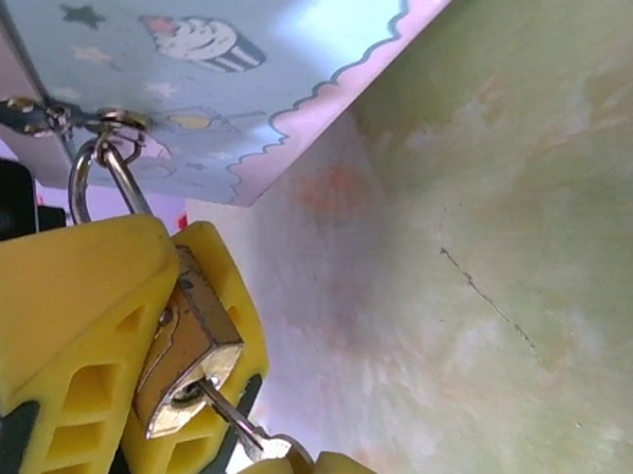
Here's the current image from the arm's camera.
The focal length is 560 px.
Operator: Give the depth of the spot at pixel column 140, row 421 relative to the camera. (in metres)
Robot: Approximately 0.109 metres
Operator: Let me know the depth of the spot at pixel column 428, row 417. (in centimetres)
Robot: Approximately 16.3 centimetres
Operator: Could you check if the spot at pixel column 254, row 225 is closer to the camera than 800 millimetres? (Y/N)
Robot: Y
